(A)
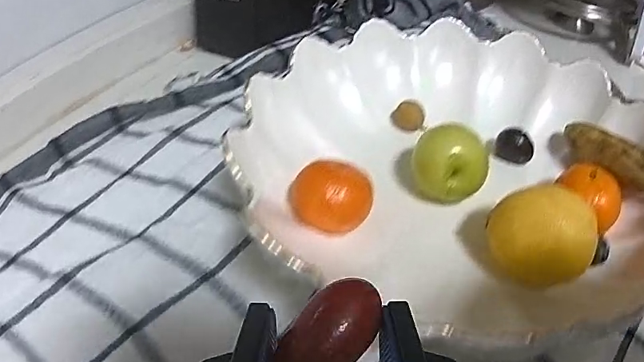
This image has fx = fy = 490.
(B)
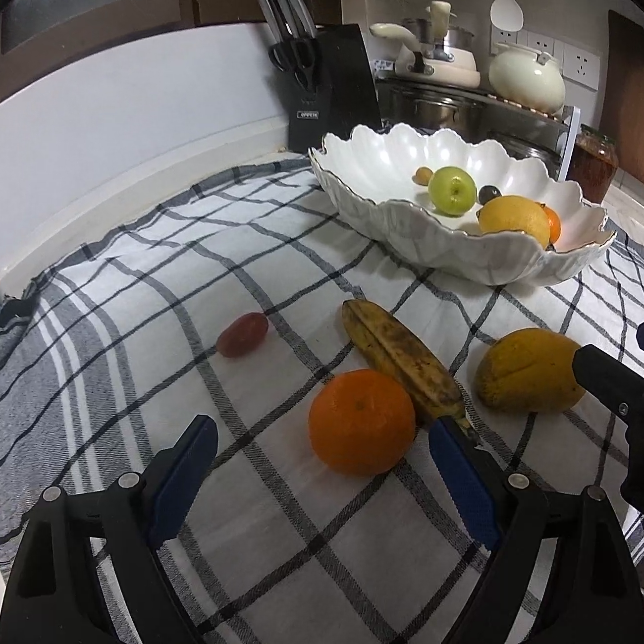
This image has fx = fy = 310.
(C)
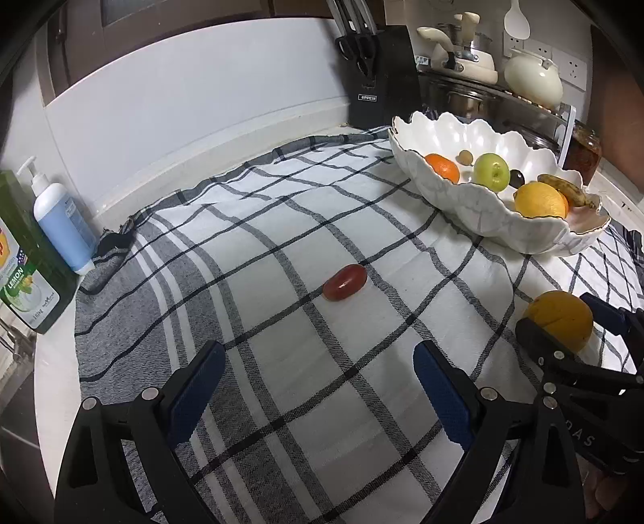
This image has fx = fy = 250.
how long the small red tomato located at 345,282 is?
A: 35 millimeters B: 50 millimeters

A: 35 millimeters

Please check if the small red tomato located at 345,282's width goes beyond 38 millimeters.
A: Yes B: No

B: No

